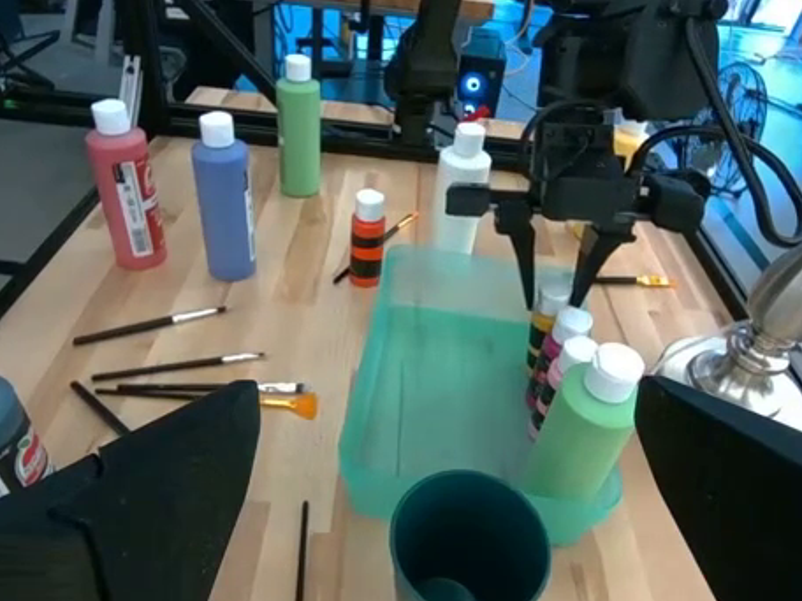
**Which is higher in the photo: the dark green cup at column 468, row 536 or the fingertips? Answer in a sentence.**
In the photo, the fingertips appear higher than the dark green cup at column 468, row 536.

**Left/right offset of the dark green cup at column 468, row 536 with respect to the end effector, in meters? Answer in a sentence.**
The lateral move that lines the hand up with the dark green cup at column 468, row 536 is 0.026 meters right.

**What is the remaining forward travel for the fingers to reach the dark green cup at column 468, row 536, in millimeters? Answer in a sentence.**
Counting only the direction the gripper points, the dark green cup at column 468, row 536 is ahead of the jaw tips by 177 millimeters.

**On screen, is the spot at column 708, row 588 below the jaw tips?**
Yes.

